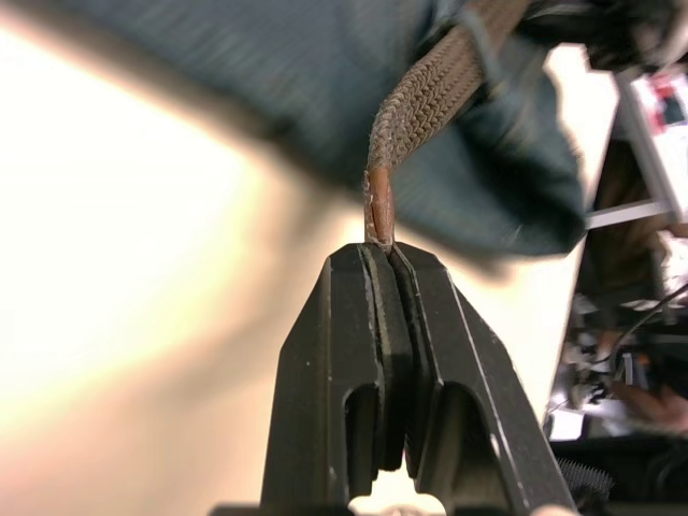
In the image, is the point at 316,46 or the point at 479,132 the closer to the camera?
the point at 316,46

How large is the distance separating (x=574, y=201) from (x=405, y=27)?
0.115m

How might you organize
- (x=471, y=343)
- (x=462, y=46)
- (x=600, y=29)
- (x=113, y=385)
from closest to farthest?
(x=471, y=343), (x=113, y=385), (x=462, y=46), (x=600, y=29)

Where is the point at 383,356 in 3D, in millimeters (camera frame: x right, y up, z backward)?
(6, -14, -62)

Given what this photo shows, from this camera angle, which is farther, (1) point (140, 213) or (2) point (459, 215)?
(2) point (459, 215)

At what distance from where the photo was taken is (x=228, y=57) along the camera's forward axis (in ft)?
0.394

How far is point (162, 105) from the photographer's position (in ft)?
0.365

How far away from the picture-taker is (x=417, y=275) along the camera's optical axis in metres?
0.072

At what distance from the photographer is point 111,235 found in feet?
0.323

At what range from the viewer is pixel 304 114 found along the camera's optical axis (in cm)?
13.3

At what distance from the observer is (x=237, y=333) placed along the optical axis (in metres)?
0.112

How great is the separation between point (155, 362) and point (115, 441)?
0.058 ft

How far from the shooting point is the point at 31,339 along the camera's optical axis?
0.084m

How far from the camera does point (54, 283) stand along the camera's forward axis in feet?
0.293

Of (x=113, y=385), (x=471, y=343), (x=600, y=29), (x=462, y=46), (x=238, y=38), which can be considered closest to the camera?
(x=471, y=343)

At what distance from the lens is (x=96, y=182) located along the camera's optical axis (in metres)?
0.099

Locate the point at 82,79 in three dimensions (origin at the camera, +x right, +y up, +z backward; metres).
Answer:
(-0.063, 0.043, -0.101)

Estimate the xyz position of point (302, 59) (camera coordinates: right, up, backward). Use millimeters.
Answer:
(-13, 64, -135)

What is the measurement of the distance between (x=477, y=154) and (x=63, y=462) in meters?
0.192

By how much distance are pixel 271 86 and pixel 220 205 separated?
0.040m

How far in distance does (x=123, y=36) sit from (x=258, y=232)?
2.42 inches

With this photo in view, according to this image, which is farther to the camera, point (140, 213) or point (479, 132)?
point (479, 132)

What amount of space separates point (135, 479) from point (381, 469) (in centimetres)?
5.7
